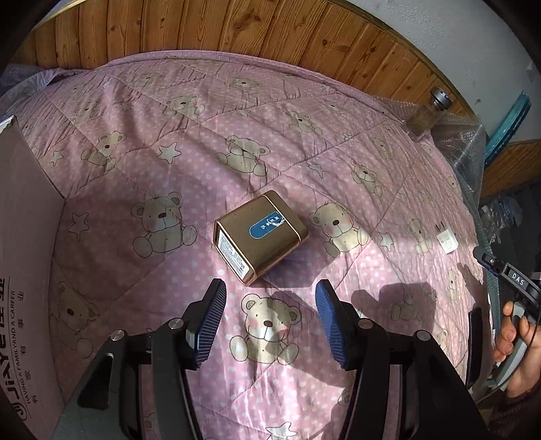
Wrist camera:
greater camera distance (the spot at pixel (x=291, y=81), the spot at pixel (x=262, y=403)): The spot at pixel (x=291, y=81).
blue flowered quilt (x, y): Not found.
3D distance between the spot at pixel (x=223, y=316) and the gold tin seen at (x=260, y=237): 7.0 centimeters.
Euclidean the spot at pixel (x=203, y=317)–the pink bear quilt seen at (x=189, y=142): 19.9 centimeters.
